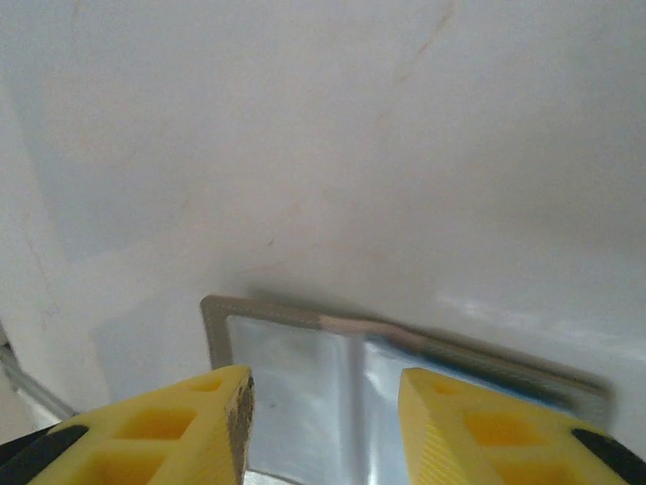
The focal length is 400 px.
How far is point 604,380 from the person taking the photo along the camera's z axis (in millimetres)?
117

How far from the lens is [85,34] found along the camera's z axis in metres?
0.194

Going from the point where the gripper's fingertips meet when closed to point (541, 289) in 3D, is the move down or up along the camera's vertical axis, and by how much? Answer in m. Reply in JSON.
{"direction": "up", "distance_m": 0.020}

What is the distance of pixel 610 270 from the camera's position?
0.347 feet

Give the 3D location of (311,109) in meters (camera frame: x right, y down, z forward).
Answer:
(-0.003, -0.047, 0.139)

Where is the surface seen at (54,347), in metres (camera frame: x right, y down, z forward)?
(-0.282, 0.110, 0.415)

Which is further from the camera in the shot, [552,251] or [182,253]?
[182,253]

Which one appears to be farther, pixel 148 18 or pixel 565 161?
pixel 148 18

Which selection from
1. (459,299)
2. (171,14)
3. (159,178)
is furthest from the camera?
(159,178)

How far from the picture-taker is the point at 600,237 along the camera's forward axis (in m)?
0.104

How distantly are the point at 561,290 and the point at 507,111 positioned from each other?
0.176 ft

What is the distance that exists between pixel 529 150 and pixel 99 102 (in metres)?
0.207

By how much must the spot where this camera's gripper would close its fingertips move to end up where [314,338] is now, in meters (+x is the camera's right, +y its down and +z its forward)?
(-0.004, 0.007, 0.075)

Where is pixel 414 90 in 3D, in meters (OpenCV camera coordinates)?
(0.028, -0.045, 0.117)

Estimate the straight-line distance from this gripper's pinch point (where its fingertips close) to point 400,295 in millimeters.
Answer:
61

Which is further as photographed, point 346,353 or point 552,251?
point 346,353

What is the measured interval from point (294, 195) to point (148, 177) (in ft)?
0.314

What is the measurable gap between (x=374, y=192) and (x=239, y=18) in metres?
0.079

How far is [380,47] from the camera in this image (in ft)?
0.388

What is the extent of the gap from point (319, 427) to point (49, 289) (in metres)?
0.298

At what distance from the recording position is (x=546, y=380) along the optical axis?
0.412 feet

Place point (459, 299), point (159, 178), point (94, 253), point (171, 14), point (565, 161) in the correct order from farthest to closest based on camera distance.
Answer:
point (94, 253) > point (159, 178) > point (171, 14) > point (459, 299) > point (565, 161)

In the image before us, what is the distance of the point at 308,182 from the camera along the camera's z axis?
0.151 meters

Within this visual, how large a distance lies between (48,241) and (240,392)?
312mm

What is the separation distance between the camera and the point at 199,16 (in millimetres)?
151

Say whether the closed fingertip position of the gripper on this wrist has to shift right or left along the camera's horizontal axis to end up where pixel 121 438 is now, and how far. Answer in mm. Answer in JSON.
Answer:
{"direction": "left", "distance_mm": 33}

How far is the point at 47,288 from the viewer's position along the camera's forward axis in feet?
1.178
